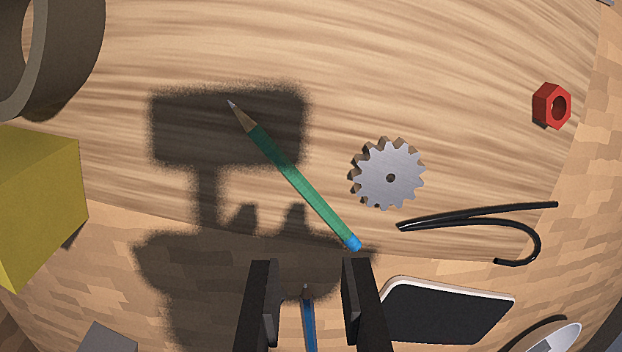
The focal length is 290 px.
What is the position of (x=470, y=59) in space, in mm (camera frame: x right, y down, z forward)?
(89, -65, 137)

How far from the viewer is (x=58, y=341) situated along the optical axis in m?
0.26

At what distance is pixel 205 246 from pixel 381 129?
13.4 cm

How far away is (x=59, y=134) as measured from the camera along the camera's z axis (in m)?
0.15

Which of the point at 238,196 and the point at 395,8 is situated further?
the point at 238,196

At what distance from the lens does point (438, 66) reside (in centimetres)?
13.9

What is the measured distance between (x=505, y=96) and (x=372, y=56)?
87 mm

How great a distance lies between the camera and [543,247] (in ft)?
0.64

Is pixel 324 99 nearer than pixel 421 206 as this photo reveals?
Yes

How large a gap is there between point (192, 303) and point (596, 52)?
0.37 metres

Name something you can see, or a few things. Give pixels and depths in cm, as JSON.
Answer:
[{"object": "nut", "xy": [558, 106], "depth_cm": 14.1}, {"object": "pencil", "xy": [296, 179], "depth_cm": 15.6}, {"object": "box", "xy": [36, 200], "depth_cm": 11.5}, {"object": "phone", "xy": [440, 312], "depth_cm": 20.7}, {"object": "gear", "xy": [383, 166], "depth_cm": 15.1}]

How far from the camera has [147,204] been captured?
6.69 inches

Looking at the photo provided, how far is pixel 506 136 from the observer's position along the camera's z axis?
0.16 metres

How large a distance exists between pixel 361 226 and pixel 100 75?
0.608ft

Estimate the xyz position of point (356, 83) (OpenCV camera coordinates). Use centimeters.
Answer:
(2.3, -4.7, 14.4)

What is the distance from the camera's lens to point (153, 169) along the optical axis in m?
0.16

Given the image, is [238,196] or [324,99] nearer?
[324,99]

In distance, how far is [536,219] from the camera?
183mm
